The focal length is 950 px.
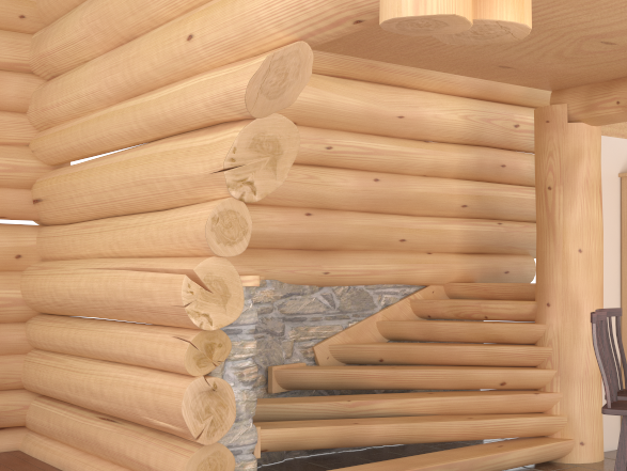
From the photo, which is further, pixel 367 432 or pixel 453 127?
pixel 453 127

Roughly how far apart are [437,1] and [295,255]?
4.03 m

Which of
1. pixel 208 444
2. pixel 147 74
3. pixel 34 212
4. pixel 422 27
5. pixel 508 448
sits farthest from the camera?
pixel 34 212

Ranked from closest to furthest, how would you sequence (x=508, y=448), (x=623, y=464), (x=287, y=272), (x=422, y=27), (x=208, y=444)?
(x=422, y=27)
(x=623, y=464)
(x=208, y=444)
(x=508, y=448)
(x=287, y=272)

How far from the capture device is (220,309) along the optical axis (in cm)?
590

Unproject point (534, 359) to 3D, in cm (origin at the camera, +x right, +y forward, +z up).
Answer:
(181, 766, -102)

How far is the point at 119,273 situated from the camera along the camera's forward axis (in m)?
6.54

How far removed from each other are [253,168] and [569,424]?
357cm

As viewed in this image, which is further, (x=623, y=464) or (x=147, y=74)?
(x=147, y=74)

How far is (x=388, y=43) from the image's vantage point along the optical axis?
20.6 ft

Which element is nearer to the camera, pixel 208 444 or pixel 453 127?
pixel 208 444

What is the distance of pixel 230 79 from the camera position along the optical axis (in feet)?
17.8

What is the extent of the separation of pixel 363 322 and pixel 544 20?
11.0 feet

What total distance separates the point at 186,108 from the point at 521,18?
239 cm

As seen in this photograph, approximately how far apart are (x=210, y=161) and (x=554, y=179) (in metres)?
3.22

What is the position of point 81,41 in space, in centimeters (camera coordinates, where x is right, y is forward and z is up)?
(-178, 744, 149)

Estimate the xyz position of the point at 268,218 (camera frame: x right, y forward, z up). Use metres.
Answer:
(-0.36, 7.58, 0.13)

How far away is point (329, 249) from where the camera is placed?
8.03 metres

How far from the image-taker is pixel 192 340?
5.84 m

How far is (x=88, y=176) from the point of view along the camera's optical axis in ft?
23.9

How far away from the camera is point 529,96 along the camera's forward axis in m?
9.28

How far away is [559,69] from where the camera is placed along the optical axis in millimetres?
7007

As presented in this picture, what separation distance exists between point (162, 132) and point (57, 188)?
180 centimetres
